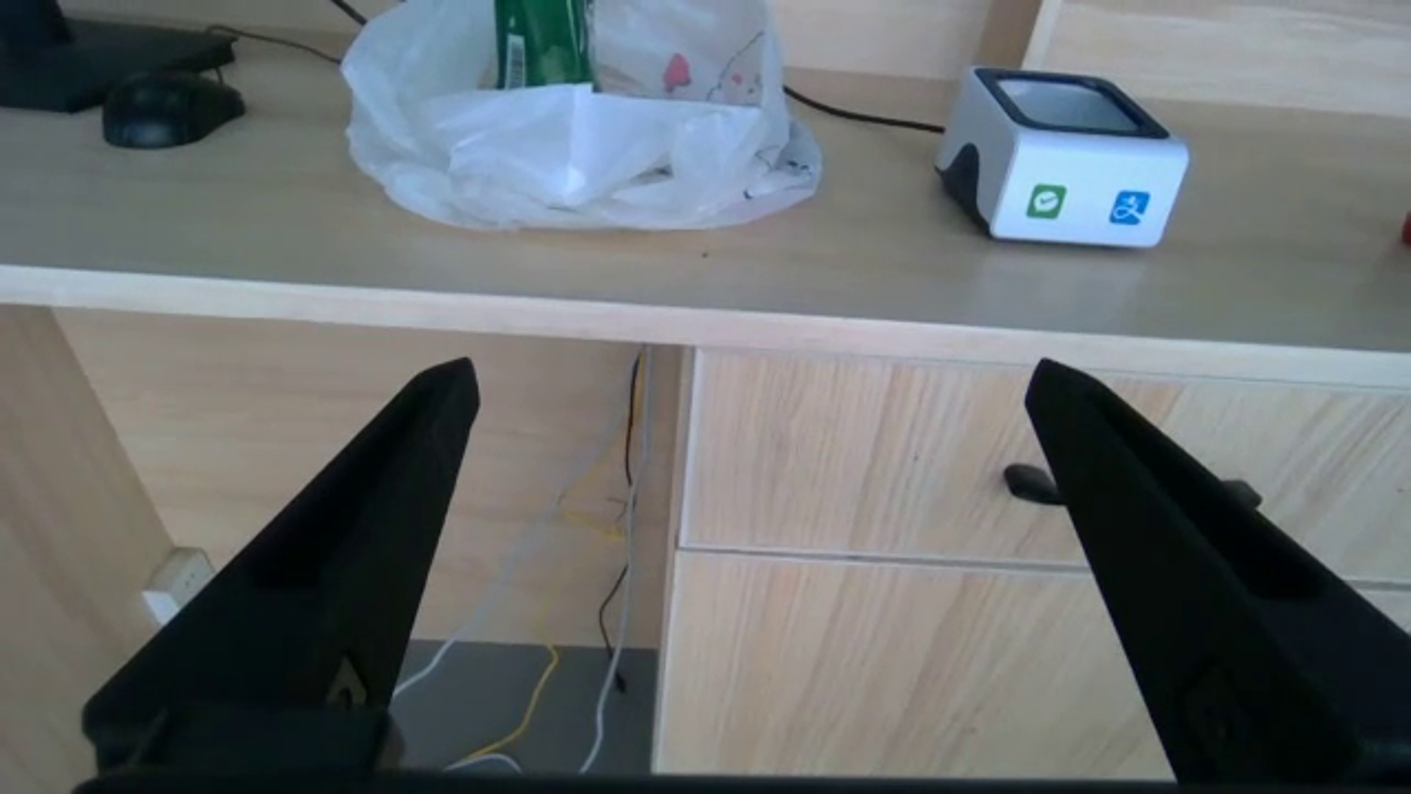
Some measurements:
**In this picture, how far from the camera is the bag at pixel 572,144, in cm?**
26.5 cm

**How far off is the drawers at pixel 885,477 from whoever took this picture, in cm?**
35.8 cm

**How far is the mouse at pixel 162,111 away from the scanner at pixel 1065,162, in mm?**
500 mm

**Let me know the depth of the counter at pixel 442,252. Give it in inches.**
12.7 in

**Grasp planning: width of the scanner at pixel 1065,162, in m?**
0.130 m

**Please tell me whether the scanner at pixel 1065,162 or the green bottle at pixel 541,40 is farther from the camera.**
the green bottle

